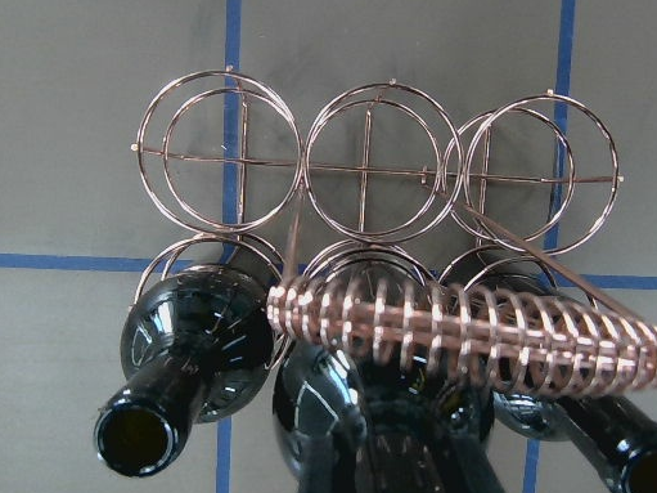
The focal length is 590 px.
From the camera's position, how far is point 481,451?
0.15m

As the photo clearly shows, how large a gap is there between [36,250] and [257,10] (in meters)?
0.23

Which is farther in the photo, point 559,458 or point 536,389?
point 559,458

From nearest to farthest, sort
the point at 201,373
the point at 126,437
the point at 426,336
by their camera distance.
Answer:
the point at 426,336
the point at 126,437
the point at 201,373

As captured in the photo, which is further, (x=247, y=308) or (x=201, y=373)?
(x=247, y=308)

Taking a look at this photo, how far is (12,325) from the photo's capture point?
0.44 metres

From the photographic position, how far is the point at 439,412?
16.4cm

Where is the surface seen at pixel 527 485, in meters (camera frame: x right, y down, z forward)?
(0.156, 0.187, 0.457)

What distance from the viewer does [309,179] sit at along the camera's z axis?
41.8 cm

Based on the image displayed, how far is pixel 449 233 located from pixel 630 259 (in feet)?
0.46

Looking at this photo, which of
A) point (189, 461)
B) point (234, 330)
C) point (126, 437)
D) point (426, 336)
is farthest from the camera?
point (189, 461)

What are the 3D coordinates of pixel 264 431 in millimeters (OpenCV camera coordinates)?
(-48, 140, 451)

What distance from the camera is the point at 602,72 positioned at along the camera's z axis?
0.42m

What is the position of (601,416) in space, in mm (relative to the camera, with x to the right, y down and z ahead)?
(101, 63, 216)

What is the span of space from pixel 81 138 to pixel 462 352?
0.38 meters

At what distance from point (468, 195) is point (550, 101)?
0.09 m

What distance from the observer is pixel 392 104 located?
42.0 centimetres

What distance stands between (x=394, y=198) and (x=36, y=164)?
0.833 feet

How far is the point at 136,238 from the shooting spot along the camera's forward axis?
0.43 meters

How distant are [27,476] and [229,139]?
11.60 inches

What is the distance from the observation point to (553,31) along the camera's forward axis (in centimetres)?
41.8

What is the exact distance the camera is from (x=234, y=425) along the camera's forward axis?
450 millimetres

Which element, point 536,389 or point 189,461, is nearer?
point 536,389
